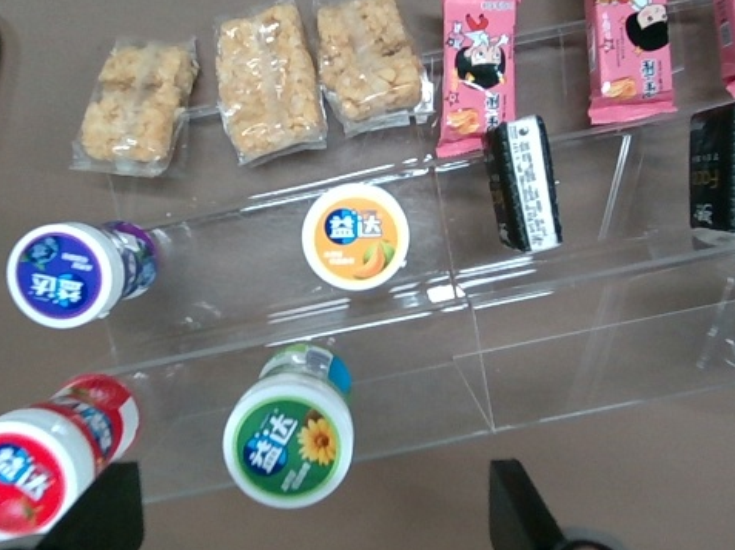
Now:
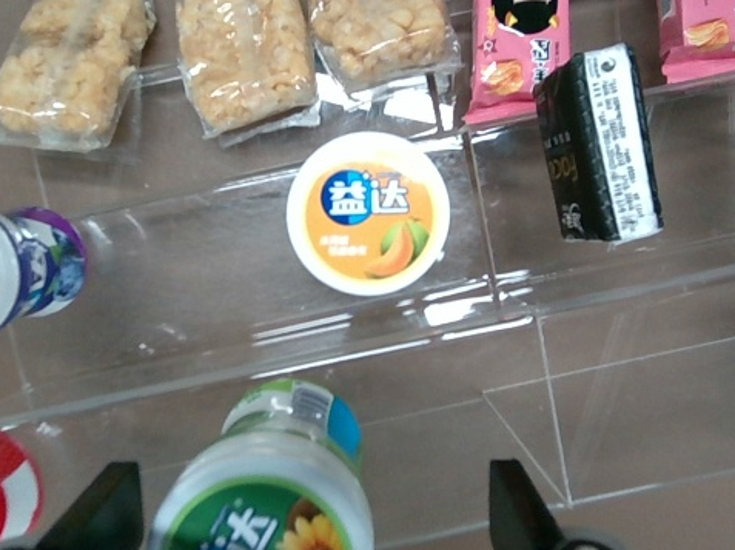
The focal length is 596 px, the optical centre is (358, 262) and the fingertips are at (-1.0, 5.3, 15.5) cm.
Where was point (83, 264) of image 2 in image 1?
[155, 261]
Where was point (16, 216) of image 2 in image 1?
[112, 230]
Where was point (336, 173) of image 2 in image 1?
[334, 210]
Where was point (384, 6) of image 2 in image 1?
[375, 64]
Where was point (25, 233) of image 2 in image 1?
[121, 243]
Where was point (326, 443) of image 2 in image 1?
[327, 381]
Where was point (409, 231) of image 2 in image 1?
[382, 248]
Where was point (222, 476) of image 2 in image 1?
[266, 396]
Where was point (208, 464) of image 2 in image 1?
[258, 390]
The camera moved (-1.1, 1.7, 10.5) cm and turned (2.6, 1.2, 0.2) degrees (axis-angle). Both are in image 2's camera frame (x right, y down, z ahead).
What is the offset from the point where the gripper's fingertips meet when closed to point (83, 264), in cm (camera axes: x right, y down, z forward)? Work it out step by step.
In image 1: (155, 261)
Lens distortion: small
Without the rotation = (155, 261) rotated by (-2.6, -1.2, -0.2) degrees = (141, 289)
Disparity in x = 141 - 83 = 58 px
Pixels from centre = 141 - 358 = -217 px
Depth = (focal length · move right - pixels from centre · move ahead) / disparity = (596 · (-1.1) - (-217) · 10.5) / 58 = (-655.6 - (-2278.5)) / 58 = 1622.9 / 58 = 28.0 cm
Right of the camera = (x - centre x) · depth / focal length = (83 - 358) · 28.0 / 596 = -12.9 cm
Down from the camera = (y - centre y) · depth / focal length = (264 - 262) · 28.0 / 596 = 0.1 cm
From the fingertips = (right, down, depth) - fingertips = (-12.9, 0.1, 28.0) - (-1.0, 5.3, 15.5) = (-11.9, -5.2, 12.5) cm
Would the fingertips close on that exact spot? no
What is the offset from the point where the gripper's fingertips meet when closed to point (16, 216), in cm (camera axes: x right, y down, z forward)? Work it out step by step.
In image 1: (112, 230)
Lens distortion: small
Without the rotation = (112, 230) rotated by (-2.6, -1.2, -0.2) degrees = (98, 258)
Disparity in x = 98 - 16 = 82 px
Pixels from centre = 98 - 358 = -260 px
Depth = (focal length · move right - pixels from centre · move ahead) / disparity = (596 · (-1.1) - (-260) · 10.5) / 82 = (-655.6 - (-2730)) / 82 = 2074.4 / 82 = 25.3 cm
Right of the camera ≈ -14.7 cm
Down from the camera ≈ -2.0 cm
From the fingertips = (right, down, depth) - fingertips = (-14.7, -2.0, 25.3) - (-1.0, 5.3, 15.5) = (-13.7, -7.3, 9.8) cm
Would the fingertips close on that exact spot? no
